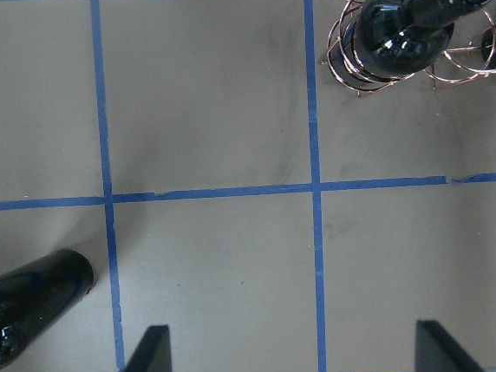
The gap between the jaw tips and the bottle at (24,300) is about 11 in.
